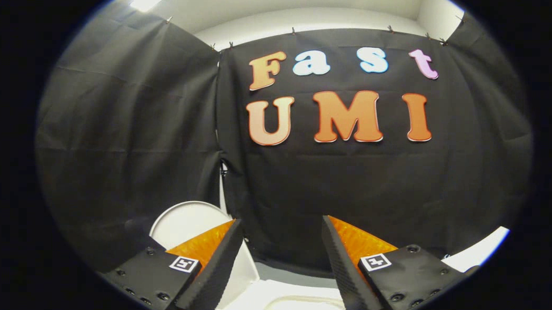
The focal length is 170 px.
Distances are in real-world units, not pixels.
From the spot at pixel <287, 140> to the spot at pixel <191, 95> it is 85 centimeters.
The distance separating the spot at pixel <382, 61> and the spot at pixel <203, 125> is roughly 142 centimeters.
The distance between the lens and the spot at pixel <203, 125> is 127 centimeters.
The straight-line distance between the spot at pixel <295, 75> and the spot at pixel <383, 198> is 105 centimeters.
